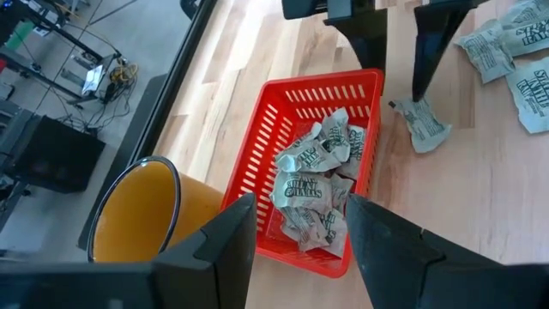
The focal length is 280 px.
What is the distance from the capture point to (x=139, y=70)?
262.2 centimetres

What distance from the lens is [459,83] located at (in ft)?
0.75

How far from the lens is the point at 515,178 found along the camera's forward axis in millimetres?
183

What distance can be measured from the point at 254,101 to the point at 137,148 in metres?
0.20

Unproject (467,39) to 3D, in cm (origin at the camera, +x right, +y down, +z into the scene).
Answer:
(16.3, -10.1, 23.6)

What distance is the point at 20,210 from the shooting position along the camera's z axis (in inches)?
108.21

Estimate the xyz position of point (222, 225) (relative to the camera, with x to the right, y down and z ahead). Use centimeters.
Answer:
(-1.5, 1.9, 7.7)

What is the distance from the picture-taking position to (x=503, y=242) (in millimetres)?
173

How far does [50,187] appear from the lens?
2.14 meters

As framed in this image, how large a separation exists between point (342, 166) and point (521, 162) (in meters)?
0.12

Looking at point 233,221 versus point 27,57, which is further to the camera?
point 27,57

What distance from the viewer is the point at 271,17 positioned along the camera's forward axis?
408mm

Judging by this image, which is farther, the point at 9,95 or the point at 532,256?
the point at 9,95

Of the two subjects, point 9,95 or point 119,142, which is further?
point 9,95

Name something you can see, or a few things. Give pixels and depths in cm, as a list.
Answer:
- amber cup (138, 215): 27.0 cm

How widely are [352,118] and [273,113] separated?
7.6 cm

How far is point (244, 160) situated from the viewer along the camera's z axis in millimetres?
245

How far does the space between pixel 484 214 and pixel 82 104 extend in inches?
138.26
